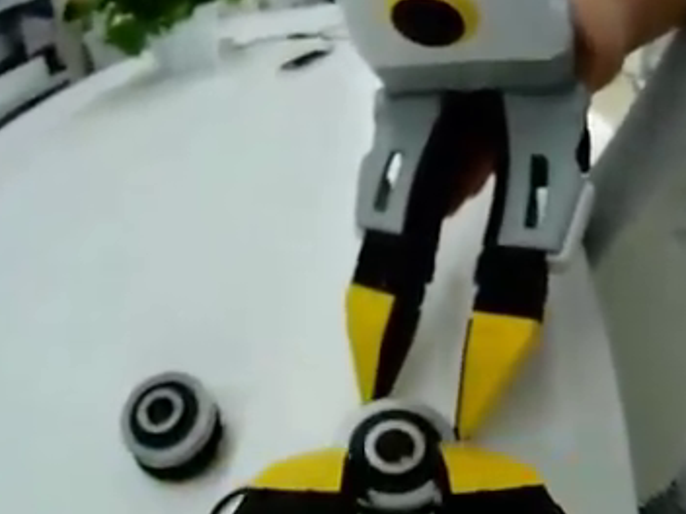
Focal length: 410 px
**Find the distance between the spot at (490, 18) and the camera. Give it in centimeters.**
10.2 cm.

**Can you tell how far the spot at (525, 384) is from the camera? Give it in centimeters.**
15.5 cm.

**The spot at (353, 176) is how far from the camera? Give it in centimeters.**
30.2 cm.

**What's the camera depth reading for the spot at (78, 513)? Give it in centimeters.**
12.3 cm.

